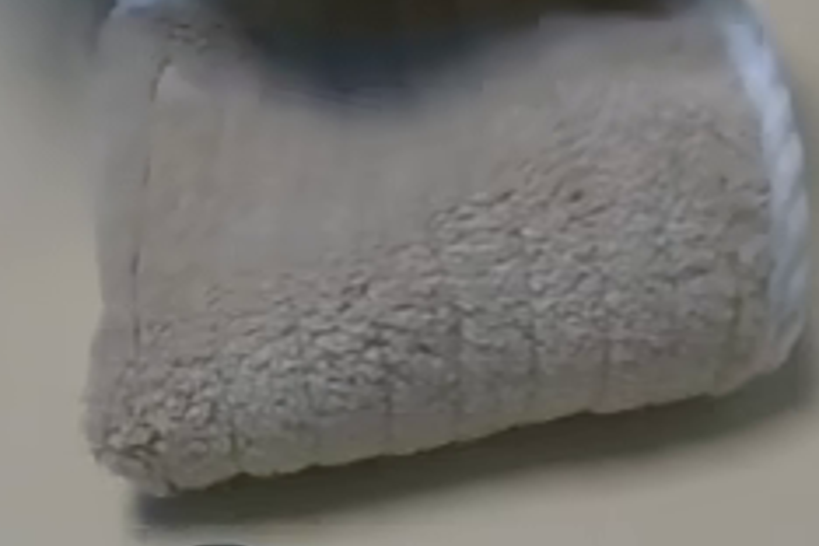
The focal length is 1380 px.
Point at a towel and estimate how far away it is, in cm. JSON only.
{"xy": [456, 183], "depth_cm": 24.6}
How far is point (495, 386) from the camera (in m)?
0.242
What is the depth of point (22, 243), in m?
0.280
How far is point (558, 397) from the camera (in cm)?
24.6
